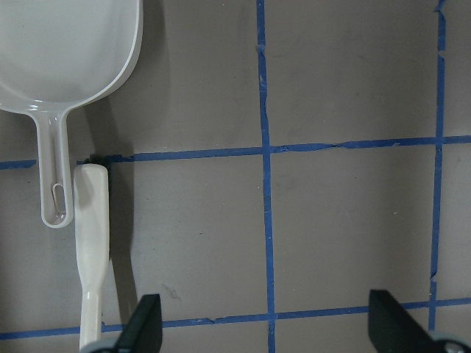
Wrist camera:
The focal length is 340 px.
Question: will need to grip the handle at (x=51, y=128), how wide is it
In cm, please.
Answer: 3.1

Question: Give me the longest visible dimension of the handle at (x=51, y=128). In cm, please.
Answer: 12.7

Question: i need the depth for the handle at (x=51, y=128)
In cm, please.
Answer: 37.5

